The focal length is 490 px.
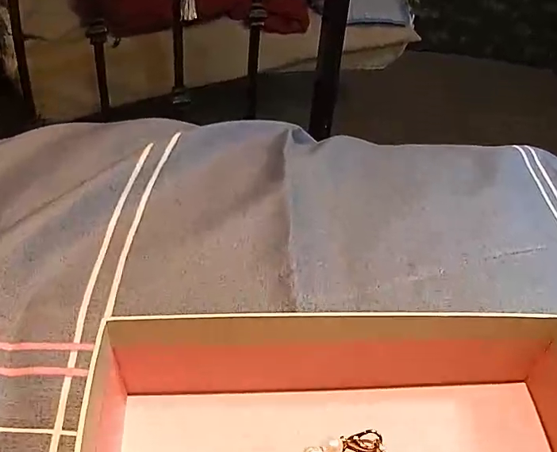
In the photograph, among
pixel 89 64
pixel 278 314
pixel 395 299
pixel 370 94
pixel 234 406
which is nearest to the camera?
pixel 278 314

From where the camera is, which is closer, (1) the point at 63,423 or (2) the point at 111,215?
(1) the point at 63,423

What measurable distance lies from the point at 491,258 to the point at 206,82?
1.01m

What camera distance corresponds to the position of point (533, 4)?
2130 millimetres

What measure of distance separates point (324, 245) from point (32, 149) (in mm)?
225

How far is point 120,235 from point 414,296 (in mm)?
168

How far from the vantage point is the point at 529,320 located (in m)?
0.18

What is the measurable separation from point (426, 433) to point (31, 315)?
0.652ft

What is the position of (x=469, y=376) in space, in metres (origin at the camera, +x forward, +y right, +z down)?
(0.205, 0.088, 0.067)

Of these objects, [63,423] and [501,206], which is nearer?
[63,423]

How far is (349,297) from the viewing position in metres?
0.25

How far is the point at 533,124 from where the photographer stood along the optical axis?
170.9 centimetres

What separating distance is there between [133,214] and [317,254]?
0.11 metres

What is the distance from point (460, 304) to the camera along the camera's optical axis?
0.25 m

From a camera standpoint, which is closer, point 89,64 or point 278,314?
point 278,314

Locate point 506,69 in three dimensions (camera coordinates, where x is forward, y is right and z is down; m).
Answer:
(2.226, 1.118, -0.862)

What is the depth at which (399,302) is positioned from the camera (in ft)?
0.81

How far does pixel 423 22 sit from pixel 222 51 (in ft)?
4.49

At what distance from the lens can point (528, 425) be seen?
192 mm

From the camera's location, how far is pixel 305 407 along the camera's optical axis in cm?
19.7

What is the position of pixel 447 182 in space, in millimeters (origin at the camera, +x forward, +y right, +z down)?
(338, 119, -35)

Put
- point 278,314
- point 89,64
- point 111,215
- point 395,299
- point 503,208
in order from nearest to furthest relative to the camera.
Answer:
point 278,314, point 395,299, point 111,215, point 503,208, point 89,64

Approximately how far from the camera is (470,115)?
66.12 inches
